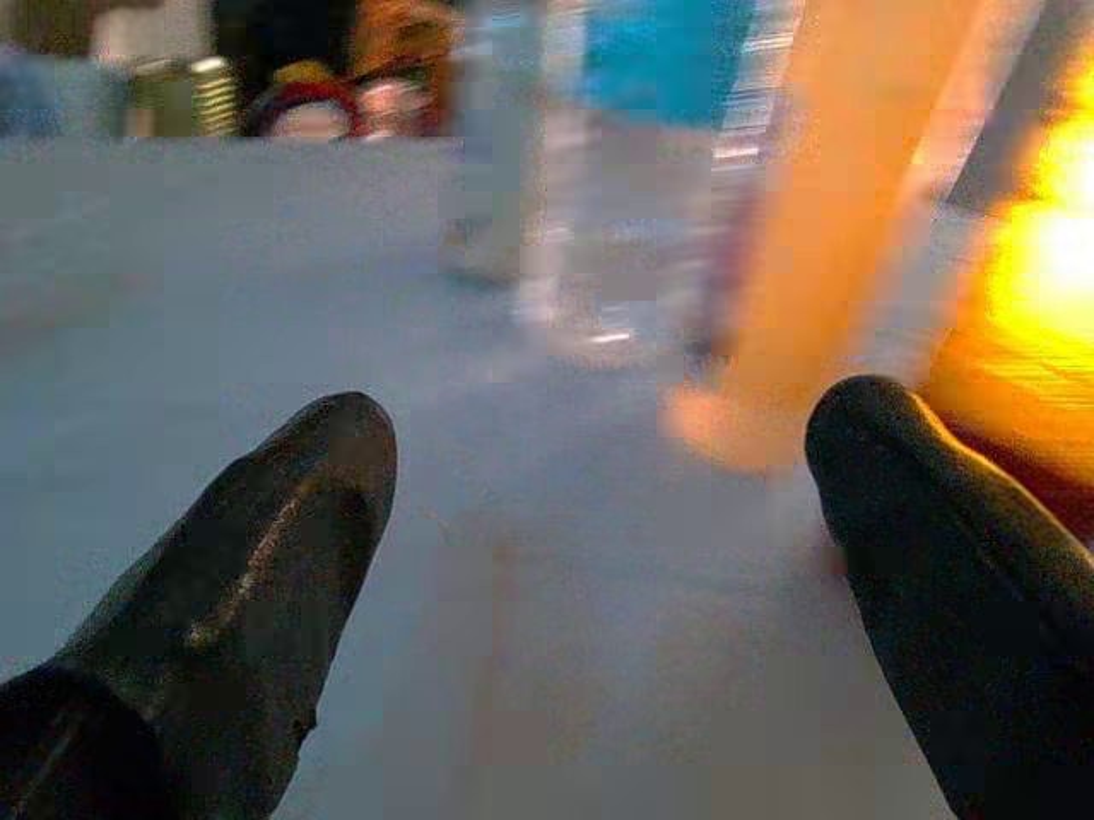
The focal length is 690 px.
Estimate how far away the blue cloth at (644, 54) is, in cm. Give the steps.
Physical span ≈ 4.4 cm
Edges: (586, 48), (737, 65)
Span in the image = sqrt((737 - 586)^2 + (65 - 48)^2) = 152 px
Distance from the camera = focal length * physical span / span in the image = 690 * 4.4 / 152 = 20.0 cm
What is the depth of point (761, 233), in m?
0.18
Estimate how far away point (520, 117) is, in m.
0.27
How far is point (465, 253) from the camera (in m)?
0.29
